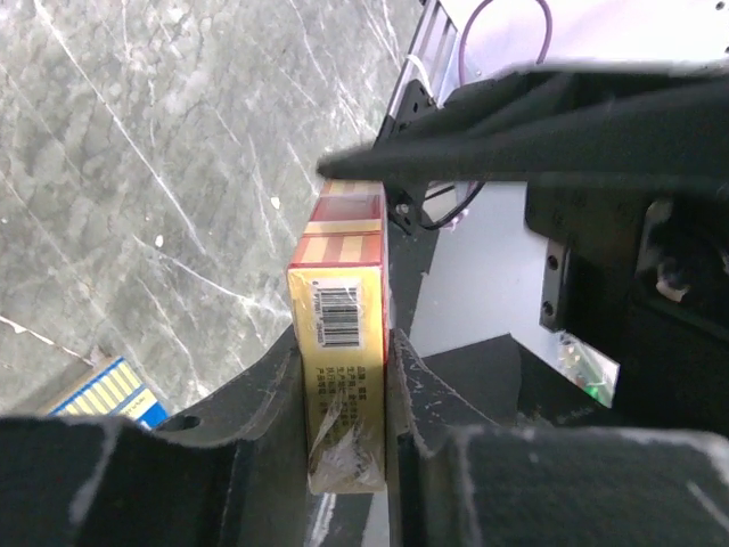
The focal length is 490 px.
how far is it the surface at (338, 312) to the surface at (512, 499)
In m, please. Digits only. Answer: 0.075
What's the z-distance of the surface at (183, 275) from the camera? In m, please. Digits only. Answer: 0.323
Estimate the true distance between the surface at (70, 397) and the surface at (638, 34). In m, please. Digits only. Answer: 0.770
The surface at (183, 275) and the surface at (512, 260): distance? In m, please. Digits only. Answer: 0.512
